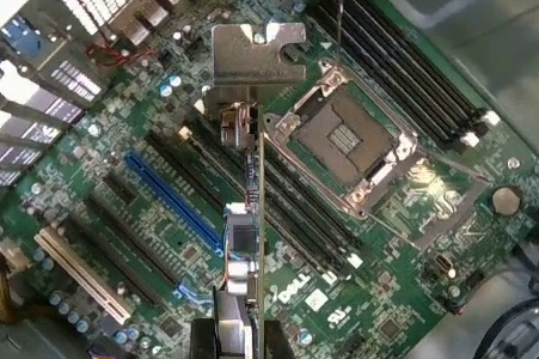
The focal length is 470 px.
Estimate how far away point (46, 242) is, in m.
0.321
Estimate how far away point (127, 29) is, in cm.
31.3
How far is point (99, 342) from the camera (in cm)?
33.0
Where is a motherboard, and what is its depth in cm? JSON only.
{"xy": [405, 192], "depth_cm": 33.1}
